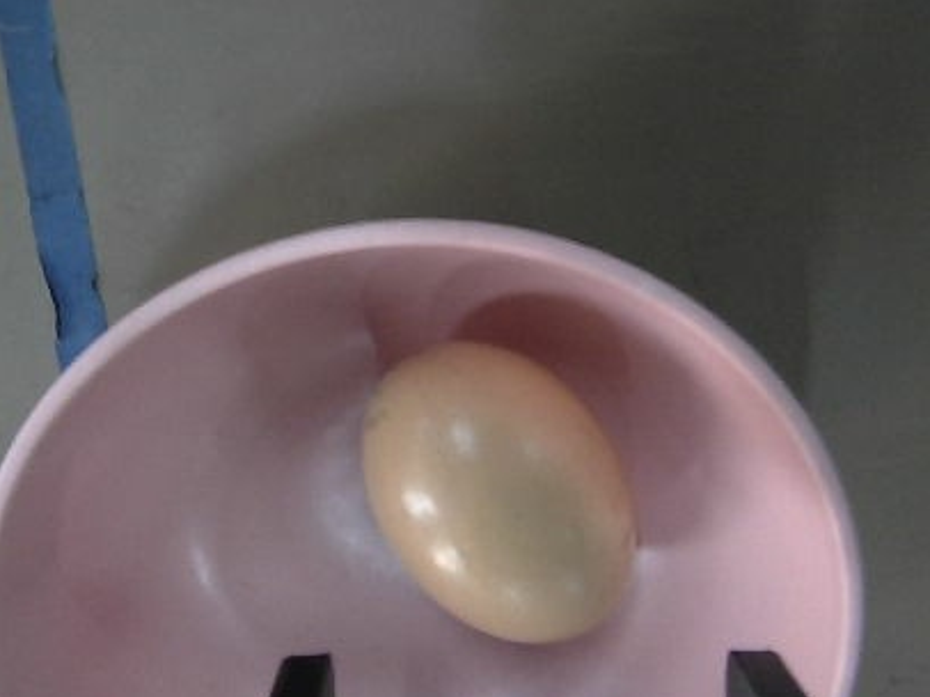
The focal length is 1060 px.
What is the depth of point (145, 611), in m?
0.19
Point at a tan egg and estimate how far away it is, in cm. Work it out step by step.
Pixel: (495, 484)
Endpoints: (410, 359), (588, 626)
Apparent span = sqrt((588 - 410)^2 + (626 - 359)^2) = 321 px
Real span: about 5.6 cm
Depth = focal length * real span / apparent span = 1060 * 5.6 / 321 = 18.5 cm
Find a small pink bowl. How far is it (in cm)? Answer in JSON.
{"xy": [175, 542], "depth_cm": 19.4}
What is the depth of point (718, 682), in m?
0.19
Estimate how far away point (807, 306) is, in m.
0.21
